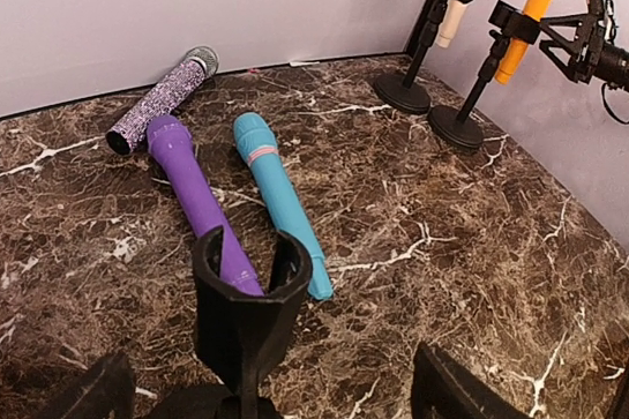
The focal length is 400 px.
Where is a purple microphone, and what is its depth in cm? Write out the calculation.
Position in the image: (200, 64)
Edges: (152, 89), (172, 110)
Apparent size = √((172 − 152)² + (110 − 89)²) = 29 px
Real size ≈ 3.6 cm
Depth = focal length × real size / apparent size = 400 × 3.6 / 29 = 49.7 cm
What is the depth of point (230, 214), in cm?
40.5
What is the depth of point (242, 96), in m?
0.567
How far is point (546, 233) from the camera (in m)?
0.482
